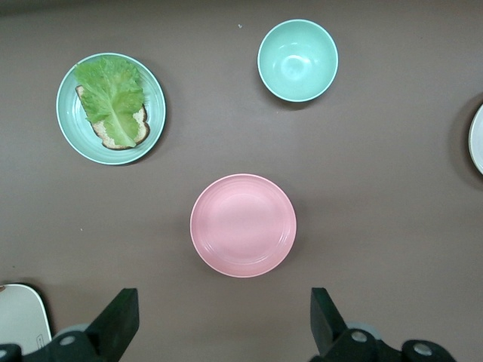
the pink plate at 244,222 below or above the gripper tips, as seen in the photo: above
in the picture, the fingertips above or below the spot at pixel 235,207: below
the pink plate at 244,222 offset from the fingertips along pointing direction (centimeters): 39.8
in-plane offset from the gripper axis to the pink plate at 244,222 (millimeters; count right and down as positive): 10, 47
